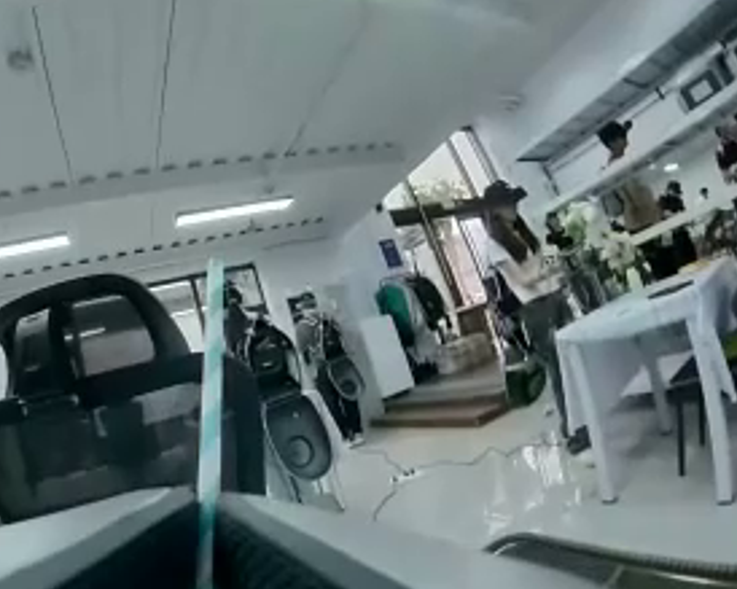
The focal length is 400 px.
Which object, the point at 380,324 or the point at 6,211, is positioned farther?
the point at 380,324

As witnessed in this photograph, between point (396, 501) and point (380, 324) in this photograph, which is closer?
point (396, 501)

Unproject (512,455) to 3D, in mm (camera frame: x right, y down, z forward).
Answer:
(823, 870, 2266)

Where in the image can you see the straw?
[211,434]

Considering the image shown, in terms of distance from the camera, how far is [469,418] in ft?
10.047

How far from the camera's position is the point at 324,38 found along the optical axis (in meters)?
2.166

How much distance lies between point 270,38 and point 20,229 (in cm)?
239.5

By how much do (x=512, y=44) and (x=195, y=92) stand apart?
8.027 ft

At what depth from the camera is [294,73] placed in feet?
7.707

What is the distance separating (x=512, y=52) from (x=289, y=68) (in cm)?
190.3

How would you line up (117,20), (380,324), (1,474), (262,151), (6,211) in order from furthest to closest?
(380,324) → (262,151) → (6,211) → (117,20) → (1,474)

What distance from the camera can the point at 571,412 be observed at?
152.7 cm

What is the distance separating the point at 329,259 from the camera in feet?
15.330

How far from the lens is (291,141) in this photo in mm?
3084

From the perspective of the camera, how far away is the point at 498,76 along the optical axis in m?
3.374

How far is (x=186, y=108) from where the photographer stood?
2.193m

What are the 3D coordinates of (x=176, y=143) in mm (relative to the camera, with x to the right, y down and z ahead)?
(-1265, -1060, 2451)

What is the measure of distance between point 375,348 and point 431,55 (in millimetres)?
2789
